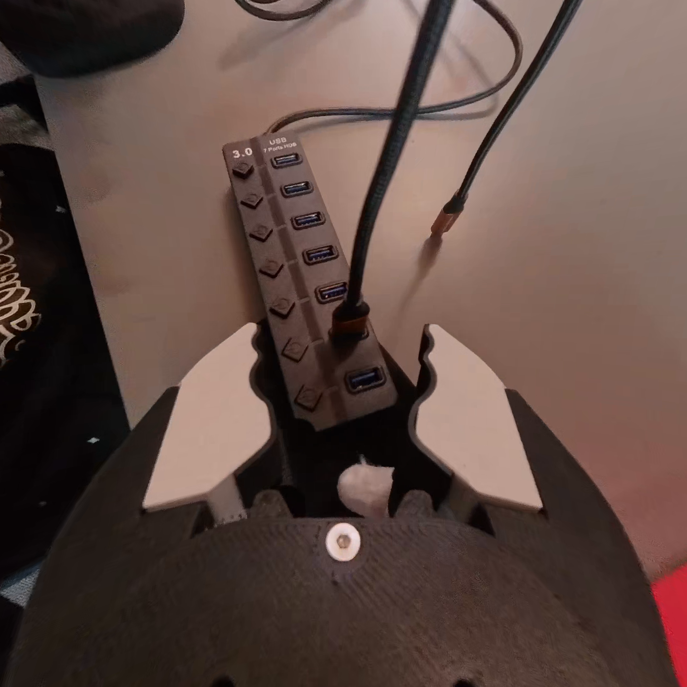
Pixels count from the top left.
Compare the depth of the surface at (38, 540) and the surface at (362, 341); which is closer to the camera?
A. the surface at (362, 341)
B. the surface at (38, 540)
A.
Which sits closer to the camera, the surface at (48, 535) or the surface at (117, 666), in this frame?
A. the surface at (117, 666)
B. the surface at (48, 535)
A.
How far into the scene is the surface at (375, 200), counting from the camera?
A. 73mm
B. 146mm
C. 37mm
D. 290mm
A.
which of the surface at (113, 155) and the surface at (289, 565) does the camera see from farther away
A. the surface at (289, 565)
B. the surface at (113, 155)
B.
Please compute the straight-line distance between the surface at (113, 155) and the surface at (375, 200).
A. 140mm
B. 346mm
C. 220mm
C.
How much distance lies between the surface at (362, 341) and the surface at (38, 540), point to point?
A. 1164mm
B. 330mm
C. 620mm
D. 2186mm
B.
